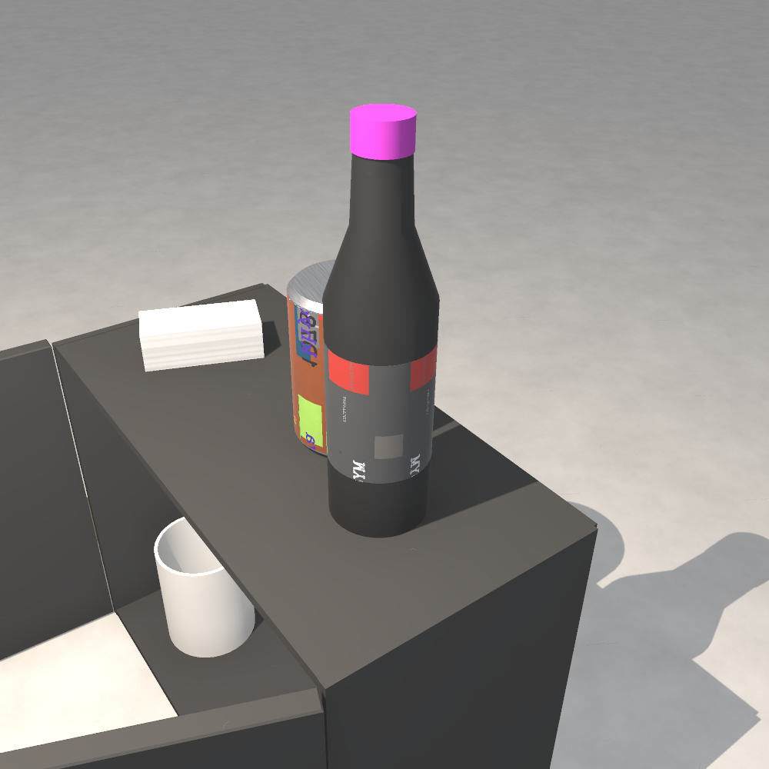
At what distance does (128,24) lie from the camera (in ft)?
11.299

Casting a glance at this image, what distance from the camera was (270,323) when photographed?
69.0 centimetres

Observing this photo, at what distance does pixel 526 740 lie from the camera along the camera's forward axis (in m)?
0.563

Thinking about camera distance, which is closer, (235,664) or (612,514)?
(235,664)

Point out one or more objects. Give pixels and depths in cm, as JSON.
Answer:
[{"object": "bottle", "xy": [380, 337], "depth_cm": 40.7}, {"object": "mug", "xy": [201, 598], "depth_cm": 72.6}]

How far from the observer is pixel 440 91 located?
258.1 cm

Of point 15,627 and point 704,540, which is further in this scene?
point 704,540

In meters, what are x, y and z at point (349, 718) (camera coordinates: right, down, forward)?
(-0.017, 0.166, 0.416)

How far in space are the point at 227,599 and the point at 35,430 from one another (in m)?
0.218

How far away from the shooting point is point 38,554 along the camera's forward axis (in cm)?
73.7

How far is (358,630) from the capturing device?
0.421 m

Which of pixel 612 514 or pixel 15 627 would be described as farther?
pixel 612 514

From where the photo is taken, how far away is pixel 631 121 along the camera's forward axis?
231.7 cm

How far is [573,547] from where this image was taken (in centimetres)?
47.7

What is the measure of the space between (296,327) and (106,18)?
11.798 ft

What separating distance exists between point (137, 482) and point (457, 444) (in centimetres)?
34.5

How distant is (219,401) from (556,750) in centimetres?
40.8

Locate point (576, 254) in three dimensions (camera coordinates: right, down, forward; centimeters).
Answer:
(35.6, -24.1, 155.4)
